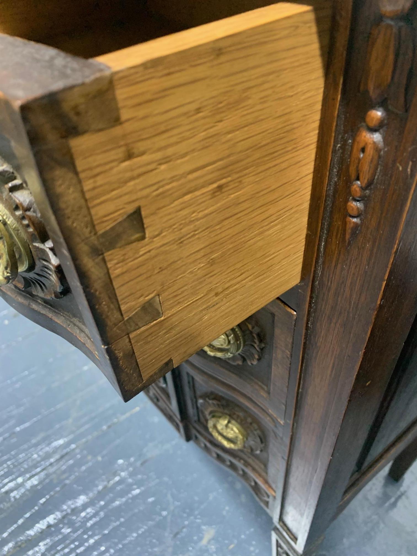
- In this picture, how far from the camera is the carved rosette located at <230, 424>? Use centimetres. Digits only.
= 75.7
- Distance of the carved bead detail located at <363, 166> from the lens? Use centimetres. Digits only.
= 42.1
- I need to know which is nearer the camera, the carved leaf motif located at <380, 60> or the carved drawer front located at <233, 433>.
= carved leaf motif
